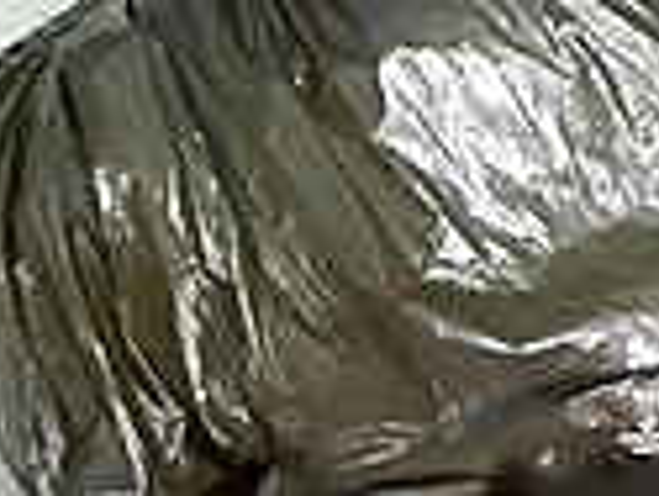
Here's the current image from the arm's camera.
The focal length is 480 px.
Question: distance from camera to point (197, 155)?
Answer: 12.9 cm

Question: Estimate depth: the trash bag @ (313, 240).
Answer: 12.4 cm

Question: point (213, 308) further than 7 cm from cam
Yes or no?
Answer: yes

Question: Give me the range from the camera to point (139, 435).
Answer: 13.0 cm

